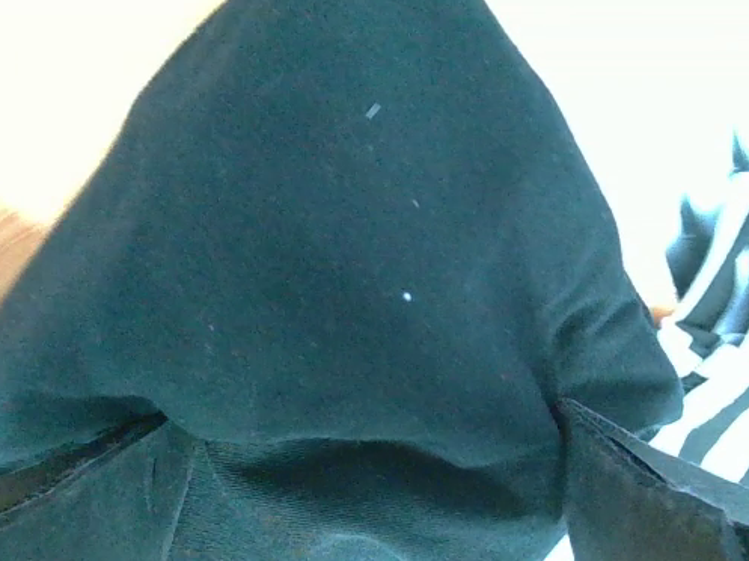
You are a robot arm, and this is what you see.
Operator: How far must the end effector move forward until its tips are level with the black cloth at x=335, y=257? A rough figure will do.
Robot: 1 centimetre
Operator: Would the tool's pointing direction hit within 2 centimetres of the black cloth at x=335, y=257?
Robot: no
